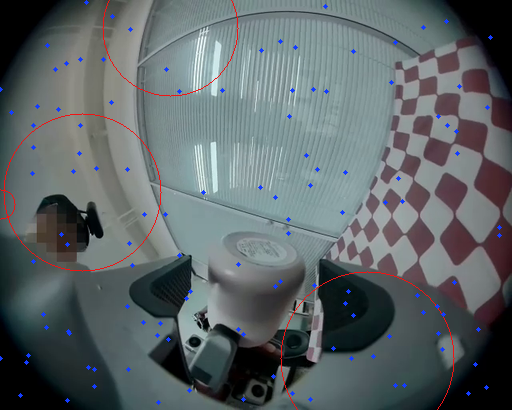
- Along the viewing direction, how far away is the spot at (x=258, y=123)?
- The z-distance from the camera to the spot at (x=258, y=123) is 48.7 cm.
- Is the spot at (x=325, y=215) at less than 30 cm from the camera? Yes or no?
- no
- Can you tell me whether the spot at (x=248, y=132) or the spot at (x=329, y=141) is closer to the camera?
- Of the spot at (x=248, y=132) and the spot at (x=329, y=141), the camera is closer to the spot at (x=329, y=141).
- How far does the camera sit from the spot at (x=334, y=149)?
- From the viewpoint of this photo, the spot at (x=334, y=149) is 43.0 cm away.
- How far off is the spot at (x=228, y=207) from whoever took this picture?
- The camera is separated from the spot at (x=228, y=207) by 77.9 cm.
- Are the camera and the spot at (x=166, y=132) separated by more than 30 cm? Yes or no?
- yes
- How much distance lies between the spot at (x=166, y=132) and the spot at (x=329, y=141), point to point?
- The estimated distance from the spot at (x=329, y=141) to the spot at (x=166, y=132) is 97.9 cm.
